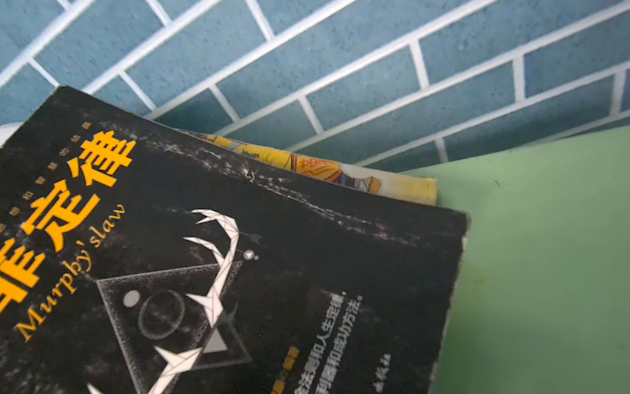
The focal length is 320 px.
Roughly how far is the black book at pixel column 192, row 308 from the point at column 195, row 212 in the actual scene?
Options: 2 cm | 1 cm | 4 cm
4 cm
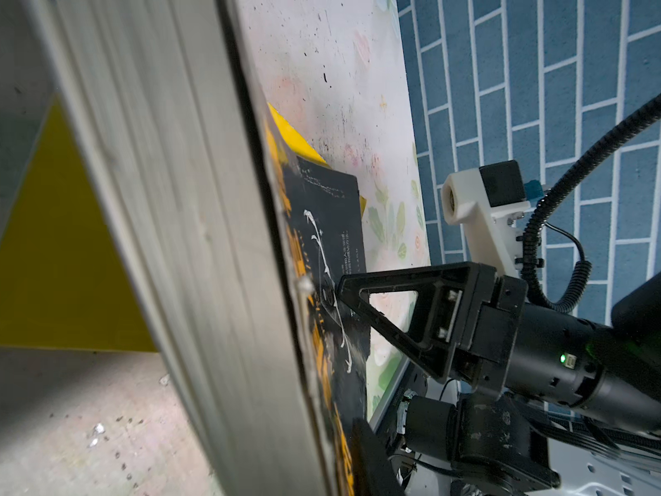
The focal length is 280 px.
Roughly how far is the cover at pixel column 321, row 206 from the bright yellow book at pixel column 54, row 266 in the actual scene?
Options: 8 cm | 5 cm | 13 cm
13 cm
